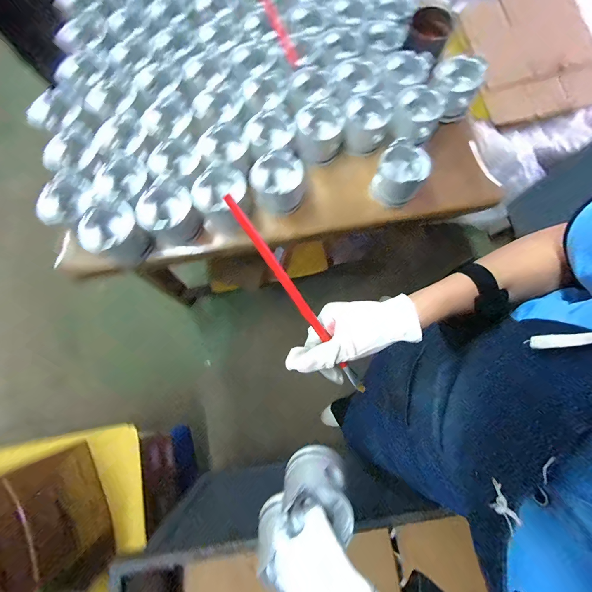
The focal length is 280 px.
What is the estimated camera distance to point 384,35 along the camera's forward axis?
62.0 cm

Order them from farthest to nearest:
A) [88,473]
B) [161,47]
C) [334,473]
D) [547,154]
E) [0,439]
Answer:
[547,154]
[0,439]
[88,473]
[161,47]
[334,473]

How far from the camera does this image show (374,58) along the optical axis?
0.610m

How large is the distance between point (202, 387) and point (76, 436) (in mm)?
870

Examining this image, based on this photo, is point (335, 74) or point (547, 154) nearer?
point (335, 74)

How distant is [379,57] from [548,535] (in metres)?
0.790

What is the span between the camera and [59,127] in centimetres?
56.1

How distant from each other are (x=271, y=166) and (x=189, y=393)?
57.82 inches

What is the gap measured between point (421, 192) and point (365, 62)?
11.58 inches

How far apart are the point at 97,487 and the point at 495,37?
239.7 centimetres

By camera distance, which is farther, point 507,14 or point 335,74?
point 507,14

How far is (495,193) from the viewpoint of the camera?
59.6 cm

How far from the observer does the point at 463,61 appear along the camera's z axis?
1.924 feet

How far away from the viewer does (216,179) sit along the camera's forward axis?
53.4 cm

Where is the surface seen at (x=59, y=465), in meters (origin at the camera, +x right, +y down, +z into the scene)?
(-0.600, 0.429, 0.717)

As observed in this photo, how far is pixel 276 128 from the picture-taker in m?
0.559

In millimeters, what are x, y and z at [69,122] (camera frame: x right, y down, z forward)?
(-456, -349, 568)

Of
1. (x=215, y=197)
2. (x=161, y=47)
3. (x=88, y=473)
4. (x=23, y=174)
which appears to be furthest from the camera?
(x=23, y=174)

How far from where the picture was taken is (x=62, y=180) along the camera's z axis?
522 millimetres

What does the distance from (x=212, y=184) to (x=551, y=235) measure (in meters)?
0.512

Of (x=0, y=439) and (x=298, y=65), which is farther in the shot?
(x=0, y=439)

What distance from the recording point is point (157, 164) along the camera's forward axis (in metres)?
0.546

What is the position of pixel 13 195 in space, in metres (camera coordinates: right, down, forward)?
(-1.655, -0.590, 1.653)
